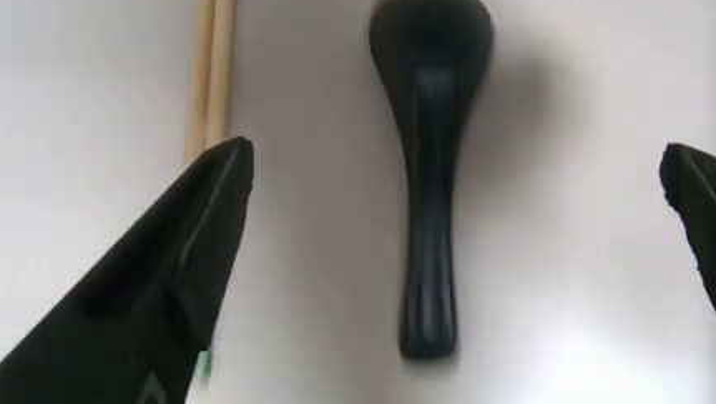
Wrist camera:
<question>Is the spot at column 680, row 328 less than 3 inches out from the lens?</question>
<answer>No</answer>
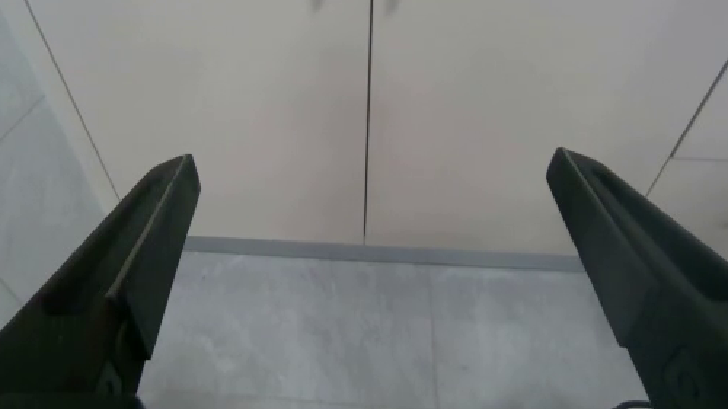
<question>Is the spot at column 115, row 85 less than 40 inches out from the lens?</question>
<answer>Yes</answer>
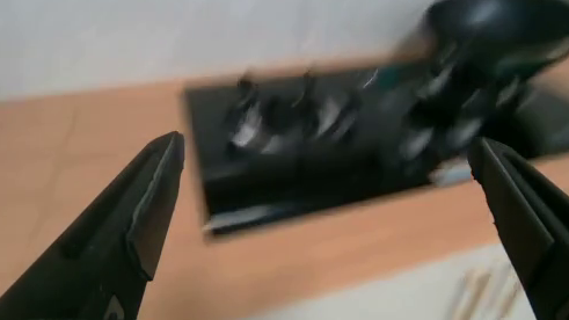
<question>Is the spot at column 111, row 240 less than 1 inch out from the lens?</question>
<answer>No</answer>
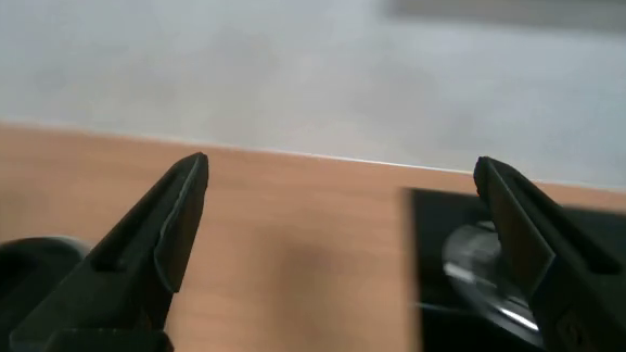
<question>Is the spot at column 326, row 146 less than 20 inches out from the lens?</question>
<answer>No</answer>
